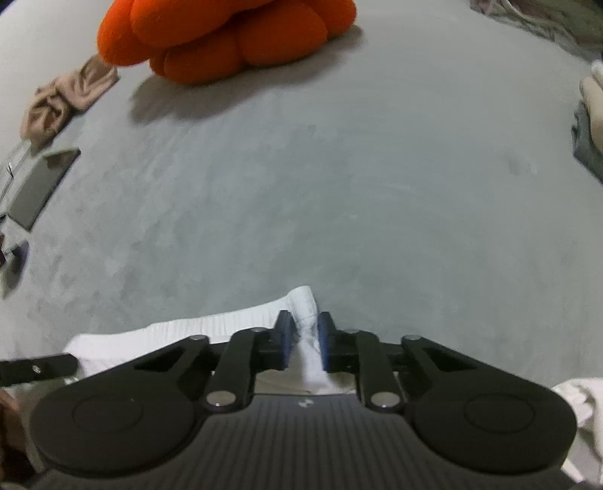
front-most of the point at (264, 270), the point at (179, 367) ... The point at (179, 367)
front-most of the point at (124, 287), the point at (83, 201) ... The point at (124, 287)
front-most of the point at (388, 274), the point at (384, 100) ... The point at (388, 274)
depth at the point at (169, 256) ... 213 millimeters
range the point at (384, 100) to the point at (264, 270) ... 220 millimeters
measured distance the point at (179, 367) to the point at (388, 274) ... 141 millimeters
